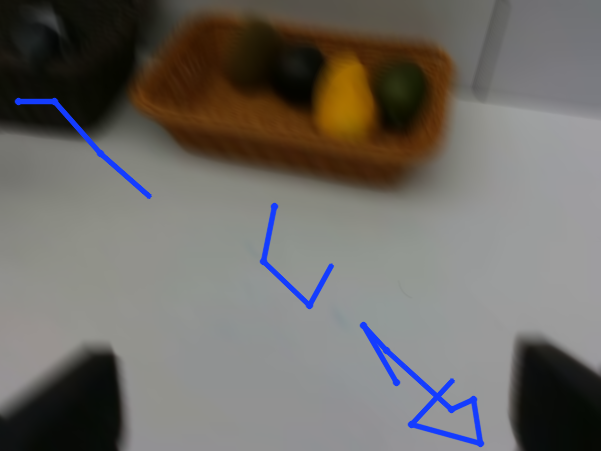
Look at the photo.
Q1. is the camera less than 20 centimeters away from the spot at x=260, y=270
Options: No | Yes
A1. No

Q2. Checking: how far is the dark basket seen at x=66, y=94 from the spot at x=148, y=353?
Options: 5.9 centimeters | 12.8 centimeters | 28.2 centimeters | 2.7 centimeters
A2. 28.2 centimeters

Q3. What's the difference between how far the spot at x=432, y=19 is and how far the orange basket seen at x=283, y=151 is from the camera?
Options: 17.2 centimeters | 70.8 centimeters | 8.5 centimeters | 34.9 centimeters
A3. 8.5 centimeters

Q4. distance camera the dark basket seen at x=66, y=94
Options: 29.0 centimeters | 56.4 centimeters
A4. 56.4 centimeters

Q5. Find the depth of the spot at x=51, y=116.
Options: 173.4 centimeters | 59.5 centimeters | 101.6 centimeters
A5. 59.5 centimeters

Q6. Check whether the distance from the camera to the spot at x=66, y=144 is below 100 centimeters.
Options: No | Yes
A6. Yes

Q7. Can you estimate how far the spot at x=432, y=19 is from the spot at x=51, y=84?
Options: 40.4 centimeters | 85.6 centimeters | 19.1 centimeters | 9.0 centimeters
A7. 40.4 centimeters

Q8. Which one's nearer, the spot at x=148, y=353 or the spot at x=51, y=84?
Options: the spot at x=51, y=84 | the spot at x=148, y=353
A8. the spot at x=148, y=353

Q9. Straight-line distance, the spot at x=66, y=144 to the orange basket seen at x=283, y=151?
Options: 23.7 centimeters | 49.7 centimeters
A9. 23.7 centimeters

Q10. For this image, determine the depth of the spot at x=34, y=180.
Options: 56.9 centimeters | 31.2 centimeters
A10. 56.9 centimeters

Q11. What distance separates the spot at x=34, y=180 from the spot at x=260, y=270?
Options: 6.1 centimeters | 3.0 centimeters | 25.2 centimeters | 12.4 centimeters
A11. 25.2 centimeters

